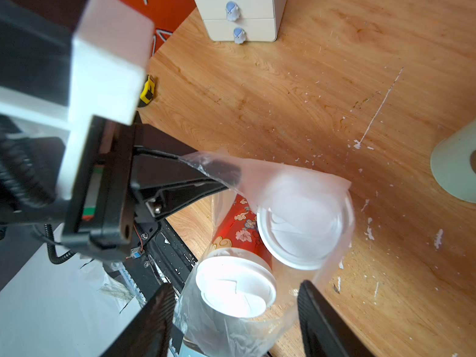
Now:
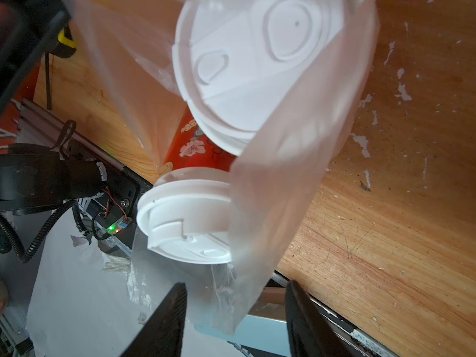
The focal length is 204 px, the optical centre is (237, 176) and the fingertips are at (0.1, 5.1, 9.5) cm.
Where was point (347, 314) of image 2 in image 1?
out of view
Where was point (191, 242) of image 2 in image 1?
[231, 297]
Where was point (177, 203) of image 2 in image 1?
[239, 272]
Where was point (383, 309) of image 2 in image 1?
out of view
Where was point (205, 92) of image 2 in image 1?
[273, 226]
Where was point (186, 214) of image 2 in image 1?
[242, 280]
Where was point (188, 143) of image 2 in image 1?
[241, 230]
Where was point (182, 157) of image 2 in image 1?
[238, 240]
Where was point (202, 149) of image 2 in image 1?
[250, 239]
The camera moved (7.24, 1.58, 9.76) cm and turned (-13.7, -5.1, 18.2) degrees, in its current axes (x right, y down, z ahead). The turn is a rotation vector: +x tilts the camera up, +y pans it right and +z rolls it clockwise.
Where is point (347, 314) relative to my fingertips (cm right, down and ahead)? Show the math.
In image 1: out of view, so can't triangulate
Estimated depth ≈ 23.9 cm
Right of the camera ≈ 12.9 cm
Down from the camera ≈ 15.1 cm
Offset = (right, down, depth) − fingertips = (12.9, 15.1, 23.9) − (0.1, 5.1, 9.5) = (12.8, 10.0, 14.4) cm
Is that point where the fingertips would close? no
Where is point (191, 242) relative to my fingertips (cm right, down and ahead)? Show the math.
In image 1: (231, 297)
Lens distortion: small
Without the rotation = (231, 297) rotated by (13.7, 5.1, -18.2) degrees = (276, 233)
Disparity in x = 276 − 191 = 85 px
Pixels from centre = 276 − 237 = 39 px
Depth = (focal length × move right − pixels from centre × move ahead) ÷ disparity = (204 × 7.24 − 39 × 9.76) ÷ 85 = (1476.96 − 380.64) ÷ 85 = 1096.32 ÷ 85 = 12.9 cm
Right of the camera ≈ -2.9 cm
Down from the camera ≈ 3.9 cm
Offset = (right, down, depth) − fingertips = (-2.9, 3.9, 12.9) − (0.1, 5.1, 9.5) = (-3.0, -1.2, 3.4) cm
Is that point where the fingertips would close? no
